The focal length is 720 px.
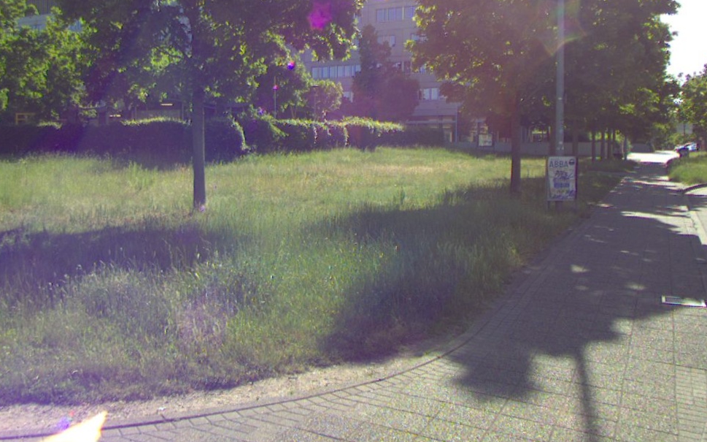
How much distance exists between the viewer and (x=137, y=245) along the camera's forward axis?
27.1ft

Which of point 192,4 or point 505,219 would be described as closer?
point 505,219

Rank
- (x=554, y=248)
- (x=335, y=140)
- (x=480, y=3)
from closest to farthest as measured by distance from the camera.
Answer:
(x=554, y=248) → (x=480, y=3) → (x=335, y=140)

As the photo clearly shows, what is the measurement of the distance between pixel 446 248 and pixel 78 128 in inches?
1401

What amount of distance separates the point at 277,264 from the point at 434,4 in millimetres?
14232

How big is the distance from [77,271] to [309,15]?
751 cm

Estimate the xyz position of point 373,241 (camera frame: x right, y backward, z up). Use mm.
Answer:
(205, -8448, -219)

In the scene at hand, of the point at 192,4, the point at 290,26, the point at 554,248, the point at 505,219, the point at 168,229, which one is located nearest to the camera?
the point at 168,229

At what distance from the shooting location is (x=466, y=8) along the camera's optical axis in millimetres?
17076

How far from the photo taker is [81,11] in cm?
1229

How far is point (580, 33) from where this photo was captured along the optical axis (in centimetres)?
1692

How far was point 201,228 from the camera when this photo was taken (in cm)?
1046

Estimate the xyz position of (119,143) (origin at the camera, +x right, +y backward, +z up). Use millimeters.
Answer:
(-12864, -38339, 4020)

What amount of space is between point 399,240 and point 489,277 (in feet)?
3.61

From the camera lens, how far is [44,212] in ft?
43.1

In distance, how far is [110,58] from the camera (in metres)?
14.5

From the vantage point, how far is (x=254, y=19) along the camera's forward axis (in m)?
12.4

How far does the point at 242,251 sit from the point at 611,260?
5.04 meters

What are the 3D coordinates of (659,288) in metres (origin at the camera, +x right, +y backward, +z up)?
(3.09, -8.23, -0.63)

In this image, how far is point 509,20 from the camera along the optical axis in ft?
56.3

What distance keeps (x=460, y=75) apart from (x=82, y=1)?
12218mm

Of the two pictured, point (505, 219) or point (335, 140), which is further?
point (335, 140)

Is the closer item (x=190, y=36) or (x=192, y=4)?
(x=190, y=36)
